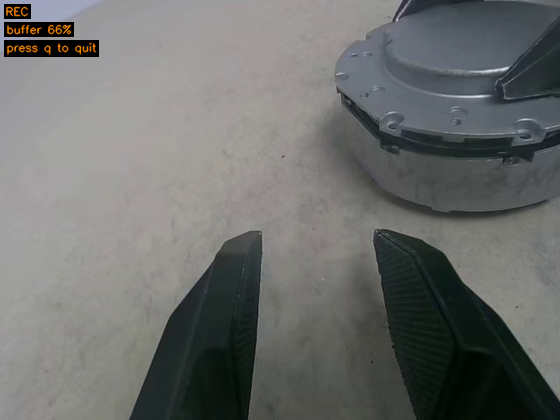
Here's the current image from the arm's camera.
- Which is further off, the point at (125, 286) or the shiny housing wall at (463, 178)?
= point at (125, 286)
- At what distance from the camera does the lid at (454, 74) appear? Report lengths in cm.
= 9.3
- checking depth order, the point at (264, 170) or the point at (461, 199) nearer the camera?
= point at (461, 199)
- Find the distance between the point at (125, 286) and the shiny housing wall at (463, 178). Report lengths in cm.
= 11.7
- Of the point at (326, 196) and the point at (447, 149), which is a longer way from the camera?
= point at (326, 196)
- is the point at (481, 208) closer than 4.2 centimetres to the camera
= No
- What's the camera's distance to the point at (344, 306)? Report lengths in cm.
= 9.9
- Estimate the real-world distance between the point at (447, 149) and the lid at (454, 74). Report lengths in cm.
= 2.2
